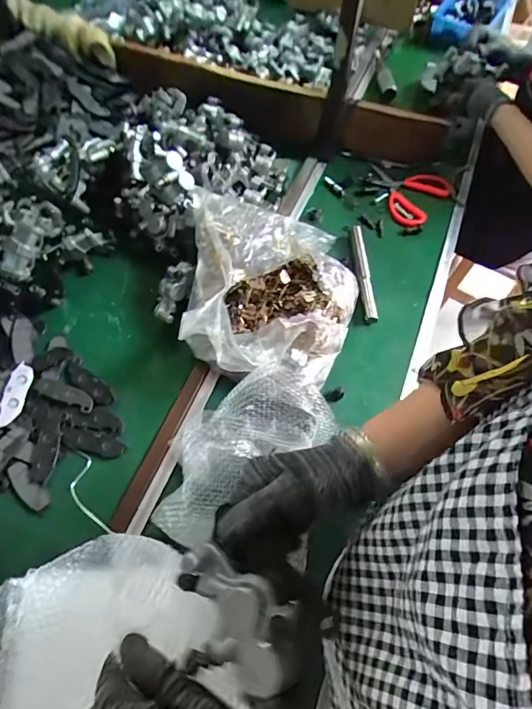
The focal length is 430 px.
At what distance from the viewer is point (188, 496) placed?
43.3 cm

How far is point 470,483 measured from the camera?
0.21m

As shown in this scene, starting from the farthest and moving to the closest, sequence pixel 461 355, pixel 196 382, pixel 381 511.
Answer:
pixel 196 382
pixel 461 355
pixel 381 511

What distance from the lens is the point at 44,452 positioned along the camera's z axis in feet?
1.81

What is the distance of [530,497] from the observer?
187mm

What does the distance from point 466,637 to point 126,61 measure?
1170 millimetres

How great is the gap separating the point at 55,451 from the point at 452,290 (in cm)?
108.9

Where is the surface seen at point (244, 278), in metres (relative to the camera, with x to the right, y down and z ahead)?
(-0.031, -0.106, 0.602)

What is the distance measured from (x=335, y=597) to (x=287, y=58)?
3.627 feet

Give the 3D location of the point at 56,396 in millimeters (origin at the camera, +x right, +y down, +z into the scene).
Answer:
(-289, 58, 596)

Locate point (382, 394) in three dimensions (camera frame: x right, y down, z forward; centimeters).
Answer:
(16.4, 5.6, 60.7)

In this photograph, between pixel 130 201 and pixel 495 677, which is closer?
pixel 495 677

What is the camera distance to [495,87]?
0.83 meters

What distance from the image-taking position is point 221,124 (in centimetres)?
73.2

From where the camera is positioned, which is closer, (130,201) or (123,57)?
(130,201)

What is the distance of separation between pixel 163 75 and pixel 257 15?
1.162 ft

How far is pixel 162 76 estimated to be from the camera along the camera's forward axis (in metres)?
0.95

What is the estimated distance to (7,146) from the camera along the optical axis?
802 mm

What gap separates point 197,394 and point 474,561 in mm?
440

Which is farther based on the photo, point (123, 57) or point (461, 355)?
point (123, 57)

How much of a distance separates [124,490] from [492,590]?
45.2 cm

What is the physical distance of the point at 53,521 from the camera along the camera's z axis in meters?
0.52

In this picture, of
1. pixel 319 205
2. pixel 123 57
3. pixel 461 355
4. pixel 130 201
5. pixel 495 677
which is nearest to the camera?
pixel 495 677
